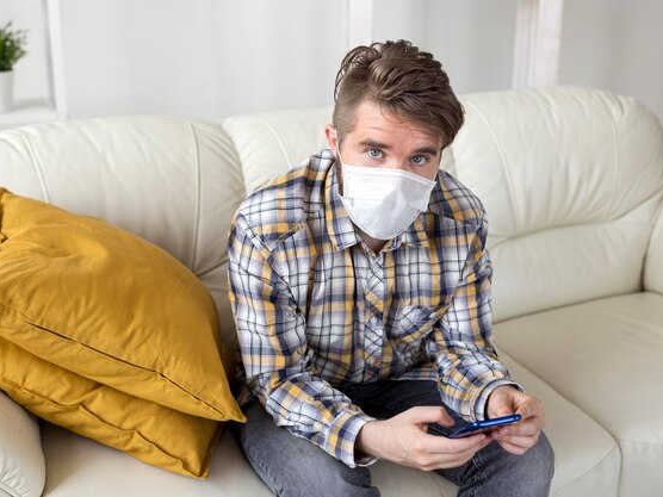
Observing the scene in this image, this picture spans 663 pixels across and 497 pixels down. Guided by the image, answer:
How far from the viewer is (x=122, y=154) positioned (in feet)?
5.69

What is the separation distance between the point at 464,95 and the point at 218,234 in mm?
754

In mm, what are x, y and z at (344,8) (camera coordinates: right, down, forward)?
(37, -702, 2604)

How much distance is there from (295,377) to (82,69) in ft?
4.26

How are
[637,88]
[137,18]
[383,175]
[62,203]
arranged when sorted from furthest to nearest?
[637,88] > [137,18] > [62,203] > [383,175]

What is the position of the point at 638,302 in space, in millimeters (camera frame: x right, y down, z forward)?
(746, 130, 2174)

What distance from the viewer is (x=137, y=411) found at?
4.54 ft

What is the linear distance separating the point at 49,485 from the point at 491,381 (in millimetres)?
714

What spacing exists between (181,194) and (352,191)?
487 mm

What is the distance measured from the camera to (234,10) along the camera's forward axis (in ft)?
8.15

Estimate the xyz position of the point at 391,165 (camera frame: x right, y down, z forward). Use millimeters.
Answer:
(92, -128, 1365)

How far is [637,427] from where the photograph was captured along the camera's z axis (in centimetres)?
166

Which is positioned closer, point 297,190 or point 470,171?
point 297,190

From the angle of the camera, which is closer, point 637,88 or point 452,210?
point 452,210

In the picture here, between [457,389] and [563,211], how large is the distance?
0.81m

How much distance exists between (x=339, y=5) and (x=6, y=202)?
1360mm

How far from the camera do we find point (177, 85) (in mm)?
2493

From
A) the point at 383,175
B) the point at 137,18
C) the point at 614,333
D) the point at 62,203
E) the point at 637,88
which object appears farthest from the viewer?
the point at 637,88

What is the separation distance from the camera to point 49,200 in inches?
64.9

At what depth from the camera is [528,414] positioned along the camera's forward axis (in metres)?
1.38

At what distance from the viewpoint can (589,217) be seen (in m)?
2.22

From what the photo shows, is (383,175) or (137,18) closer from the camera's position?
(383,175)

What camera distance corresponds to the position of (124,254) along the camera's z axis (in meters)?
1.48
